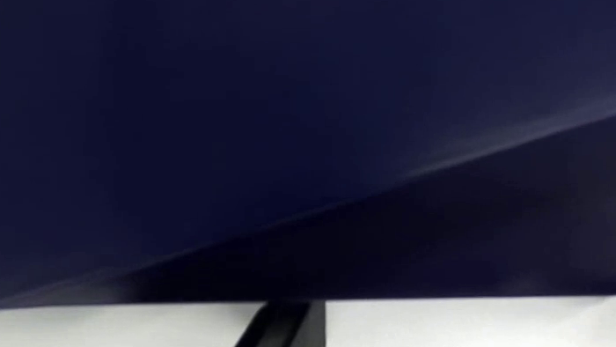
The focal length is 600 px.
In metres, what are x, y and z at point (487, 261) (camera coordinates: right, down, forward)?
(0.039, 0.019, 0.127)

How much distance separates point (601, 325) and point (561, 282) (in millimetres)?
47

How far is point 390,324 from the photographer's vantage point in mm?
156

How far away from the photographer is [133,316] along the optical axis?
0.487 feet

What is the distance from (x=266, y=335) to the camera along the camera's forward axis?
0.403 ft

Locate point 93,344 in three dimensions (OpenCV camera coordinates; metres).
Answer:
(-0.052, 0.042, 0.148)

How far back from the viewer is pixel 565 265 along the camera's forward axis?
12.6cm

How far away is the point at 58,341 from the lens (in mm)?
147

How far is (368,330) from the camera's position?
155 millimetres

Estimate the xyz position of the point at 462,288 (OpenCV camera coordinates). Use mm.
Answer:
(34, 25, 130)

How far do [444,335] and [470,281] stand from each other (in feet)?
0.115

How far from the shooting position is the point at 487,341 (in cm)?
15.9

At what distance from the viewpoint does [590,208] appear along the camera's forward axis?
0.395 feet

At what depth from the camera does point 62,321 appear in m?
0.146
